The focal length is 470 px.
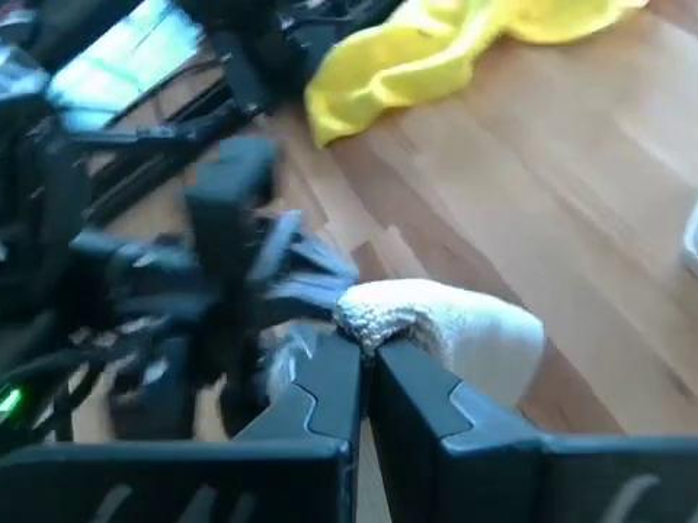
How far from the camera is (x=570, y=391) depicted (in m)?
0.305

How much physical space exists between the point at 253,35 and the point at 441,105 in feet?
0.674

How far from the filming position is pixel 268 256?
221 millimetres

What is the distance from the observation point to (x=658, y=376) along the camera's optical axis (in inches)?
11.50

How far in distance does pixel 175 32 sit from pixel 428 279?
0.513 metres

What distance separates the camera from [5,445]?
176mm

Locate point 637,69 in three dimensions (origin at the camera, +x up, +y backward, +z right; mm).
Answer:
(153, -387, 228)

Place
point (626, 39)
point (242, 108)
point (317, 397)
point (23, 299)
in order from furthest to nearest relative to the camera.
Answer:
point (242, 108), point (626, 39), point (23, 299), point (317, 397)

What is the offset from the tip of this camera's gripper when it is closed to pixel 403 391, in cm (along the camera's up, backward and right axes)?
(-0.1, 3.6, 0.5)

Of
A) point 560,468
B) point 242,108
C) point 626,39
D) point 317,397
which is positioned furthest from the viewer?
point 242,108

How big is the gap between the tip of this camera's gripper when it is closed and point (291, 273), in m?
0.118

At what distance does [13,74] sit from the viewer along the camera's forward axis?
186 mm

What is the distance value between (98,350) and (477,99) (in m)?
0.373

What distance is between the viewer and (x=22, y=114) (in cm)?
18.4

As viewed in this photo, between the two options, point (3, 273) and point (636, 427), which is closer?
point (3, 273)

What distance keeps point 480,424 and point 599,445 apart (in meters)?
0.027

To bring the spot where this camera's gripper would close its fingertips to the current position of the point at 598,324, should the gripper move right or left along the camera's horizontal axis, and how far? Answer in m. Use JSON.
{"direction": "right", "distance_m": 0.158}

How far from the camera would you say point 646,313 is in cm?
30.9

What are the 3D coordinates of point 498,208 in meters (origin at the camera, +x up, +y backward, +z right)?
(0.042, -0.378, 0.116)

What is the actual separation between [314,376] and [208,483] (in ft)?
0.138

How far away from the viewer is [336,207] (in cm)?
43.6

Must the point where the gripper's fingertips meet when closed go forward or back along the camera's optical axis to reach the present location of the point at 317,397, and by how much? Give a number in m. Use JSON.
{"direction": "back", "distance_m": 0.040}

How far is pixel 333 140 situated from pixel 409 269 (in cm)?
16.9

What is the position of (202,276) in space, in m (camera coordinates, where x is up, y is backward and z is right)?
(-0.007, -0.217, -0.069)

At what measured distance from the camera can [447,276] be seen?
1.208 feet

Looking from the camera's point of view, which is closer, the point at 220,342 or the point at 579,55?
the point at 220,342

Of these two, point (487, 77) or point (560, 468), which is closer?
point (560, 468)
